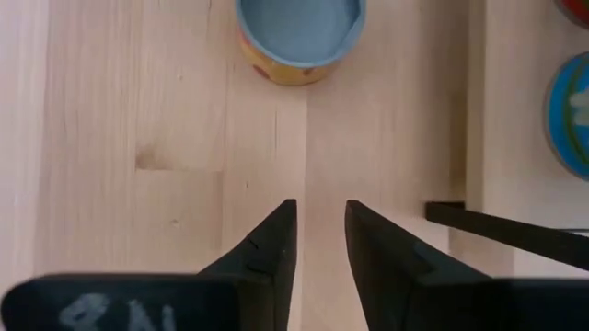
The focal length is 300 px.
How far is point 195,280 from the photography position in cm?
3.5

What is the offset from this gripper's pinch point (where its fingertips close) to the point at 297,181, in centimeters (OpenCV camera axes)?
(-0.8, -0.9, 6.6)

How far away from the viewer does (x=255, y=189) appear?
0.172m

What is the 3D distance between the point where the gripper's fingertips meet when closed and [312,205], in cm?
6.7

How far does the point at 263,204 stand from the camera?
0.172 m

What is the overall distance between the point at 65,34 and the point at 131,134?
0.208 feet

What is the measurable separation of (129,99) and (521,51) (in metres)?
0.205

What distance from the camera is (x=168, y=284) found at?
0.034 m

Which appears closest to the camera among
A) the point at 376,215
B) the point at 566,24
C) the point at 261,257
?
the point at 261,257

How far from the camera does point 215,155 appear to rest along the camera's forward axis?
6.65 inches

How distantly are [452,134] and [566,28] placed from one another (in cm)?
7.4

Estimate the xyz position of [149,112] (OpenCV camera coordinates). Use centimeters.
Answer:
(-7.9, -2.9, 16.4)

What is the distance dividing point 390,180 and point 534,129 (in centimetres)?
7.5

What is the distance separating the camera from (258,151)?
173mm

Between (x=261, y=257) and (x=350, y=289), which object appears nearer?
(x=261, y=257)

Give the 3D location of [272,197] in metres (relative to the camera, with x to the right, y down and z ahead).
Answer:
(-0.012, 0.018, 0.173)

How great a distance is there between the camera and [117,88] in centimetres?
16.2

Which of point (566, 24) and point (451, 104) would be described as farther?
point (451, 104)

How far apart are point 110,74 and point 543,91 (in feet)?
0.738

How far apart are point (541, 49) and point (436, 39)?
0.058 metres

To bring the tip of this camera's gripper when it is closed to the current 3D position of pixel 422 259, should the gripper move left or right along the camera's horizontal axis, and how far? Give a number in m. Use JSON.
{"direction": "right", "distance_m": 0.017}

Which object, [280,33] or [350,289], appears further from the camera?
[350,289]

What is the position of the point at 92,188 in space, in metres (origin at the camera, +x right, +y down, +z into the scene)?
(-0.107, 0.013, 0.159)

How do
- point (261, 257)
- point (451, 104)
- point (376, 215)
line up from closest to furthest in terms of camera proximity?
point (261, 257) < point (376, 215) < point (451, 104)

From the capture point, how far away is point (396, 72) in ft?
0.613

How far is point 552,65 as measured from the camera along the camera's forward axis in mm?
150

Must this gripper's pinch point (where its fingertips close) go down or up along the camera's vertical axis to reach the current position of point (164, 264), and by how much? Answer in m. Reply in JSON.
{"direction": "down", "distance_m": 0.036}
